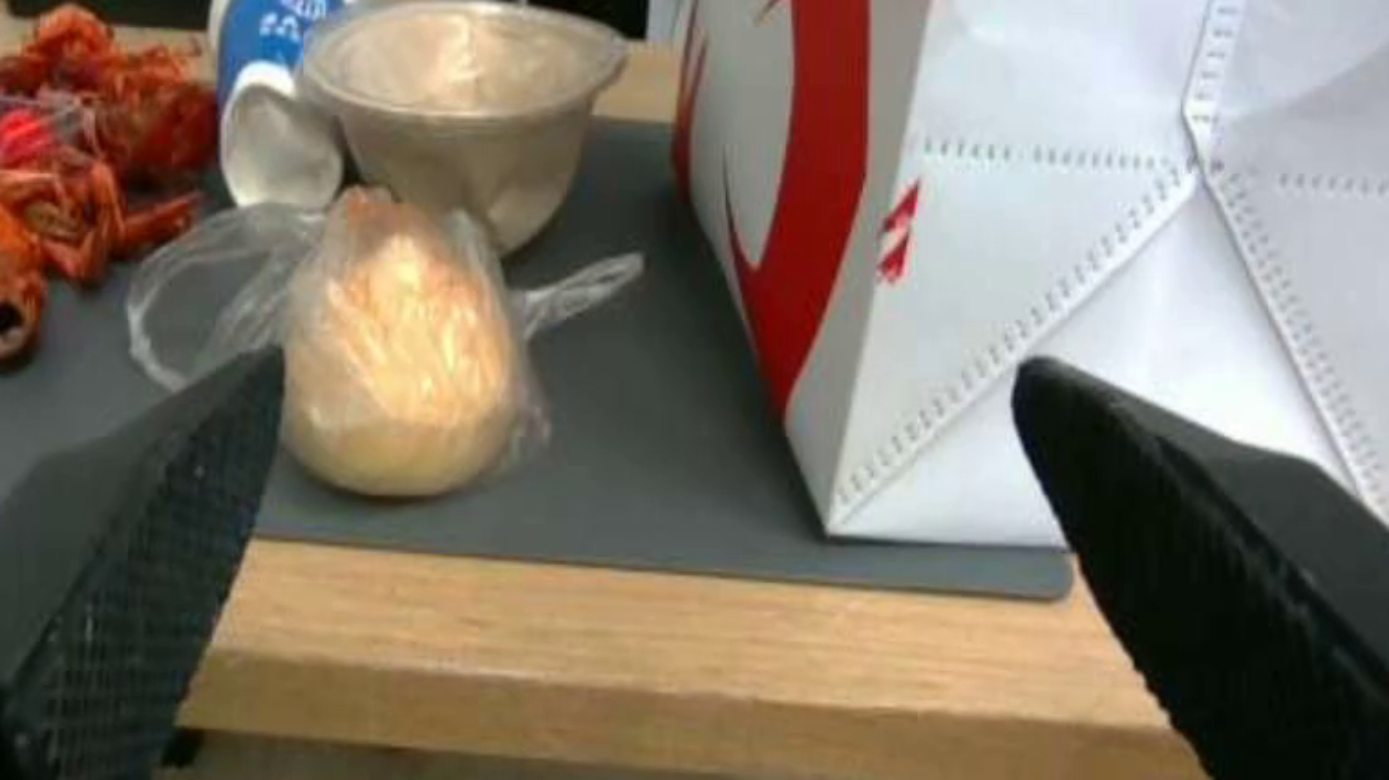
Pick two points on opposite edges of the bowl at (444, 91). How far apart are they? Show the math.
Actual size ≈ 14.2 cm
Edge pixels: (312, 33), (580, 151)
Size in pixels = √((580 - 312)² + (151 - 33)²) = 293 px
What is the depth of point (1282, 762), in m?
0.079
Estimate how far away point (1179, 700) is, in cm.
9.3
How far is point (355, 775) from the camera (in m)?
1.157
